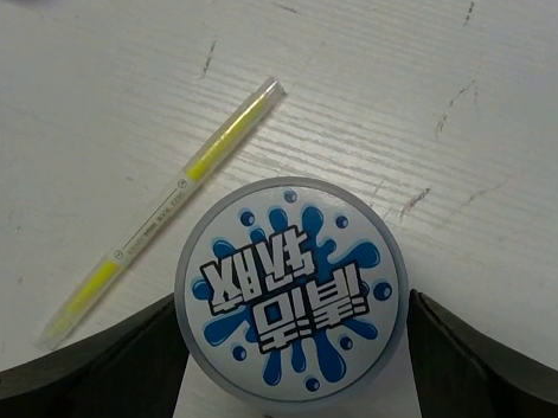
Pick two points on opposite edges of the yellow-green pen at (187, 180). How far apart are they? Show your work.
Real span ≈ 15.3 cm
Edge pixels: (43, 342), (276, 82)
Span in the image = √((276 − 43)² + (342 − 82)²) = 349 px
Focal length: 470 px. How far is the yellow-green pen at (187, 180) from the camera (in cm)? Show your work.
Distance = focal length × real span ÷ span in the image = 470 × 15.3 ÷ 349 = 20.6 cm
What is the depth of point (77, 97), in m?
0.202
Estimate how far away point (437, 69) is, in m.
0.187
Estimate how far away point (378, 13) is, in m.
0.189
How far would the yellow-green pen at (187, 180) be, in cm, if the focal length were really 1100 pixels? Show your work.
Distance = focal length × real span ÷ span in the image = 1100 × 15.3 ÷ 349 = 48.2 cm
